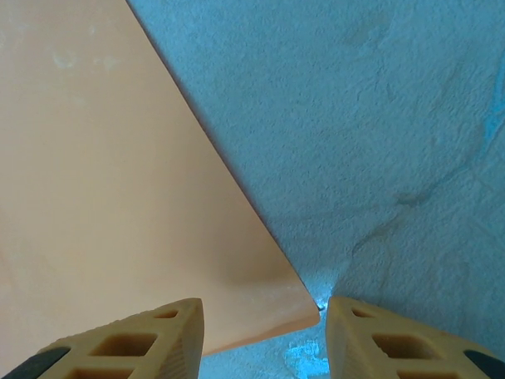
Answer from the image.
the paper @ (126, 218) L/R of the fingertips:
left
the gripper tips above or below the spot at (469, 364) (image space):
above
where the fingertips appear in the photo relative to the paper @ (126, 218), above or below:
below
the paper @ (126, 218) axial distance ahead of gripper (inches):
1.2
